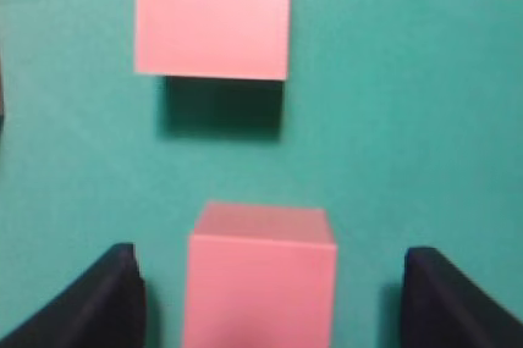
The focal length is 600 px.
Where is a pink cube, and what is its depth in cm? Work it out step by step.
Pixel: (260, 288)
Opposite edges: (187, 292), (333, 301)
Size in pixels = √((333 − 187)² + (301 − 292)²) = 146 px
Real size ≈ 2.9 cm
Depth = focal length × real size ÷ size in pixels = 600 × 2.9 ÷ 146 = 11.9 cm
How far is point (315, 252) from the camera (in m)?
0.12
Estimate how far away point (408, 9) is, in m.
0.14
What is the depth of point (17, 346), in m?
0.08
